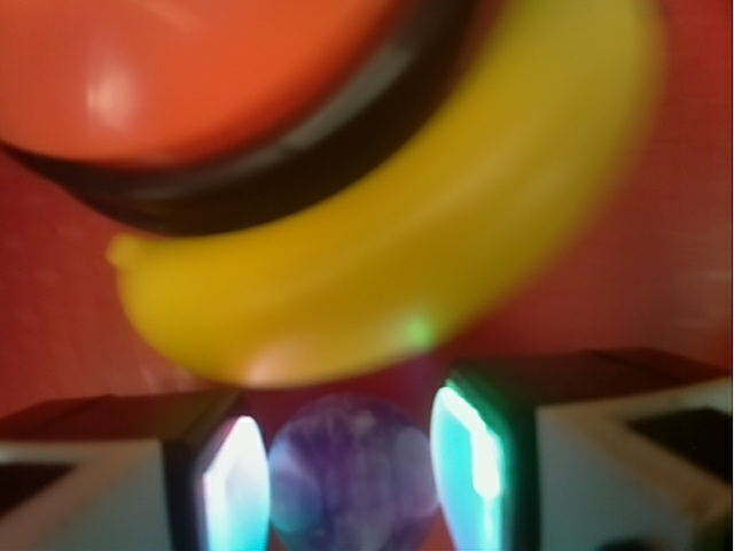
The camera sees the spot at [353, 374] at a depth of 7.6 centimetres.
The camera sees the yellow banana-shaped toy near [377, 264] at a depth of 5.3 centimetres.
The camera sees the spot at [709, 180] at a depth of 6.4 centimetres.
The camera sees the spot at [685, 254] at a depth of 6.6 centimetres.
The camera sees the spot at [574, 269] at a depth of 6.9 centimetres.
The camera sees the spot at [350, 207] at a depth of 5.3 centimetres.
